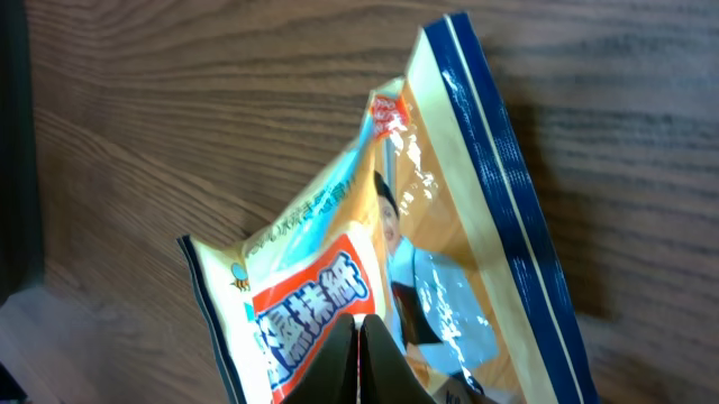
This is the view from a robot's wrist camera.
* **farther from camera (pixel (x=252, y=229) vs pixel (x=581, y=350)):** Pixel (x=252, y=229)
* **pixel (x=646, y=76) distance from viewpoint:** 4.8 inches
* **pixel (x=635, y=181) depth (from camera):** 5.0 inches
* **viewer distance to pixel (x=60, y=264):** 15.2 inches
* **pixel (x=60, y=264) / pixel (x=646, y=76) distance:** 19.8 inches
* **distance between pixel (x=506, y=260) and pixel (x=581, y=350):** 1.5 inches
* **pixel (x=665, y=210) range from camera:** 4.9 inches
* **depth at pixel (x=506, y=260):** 4.2 inches
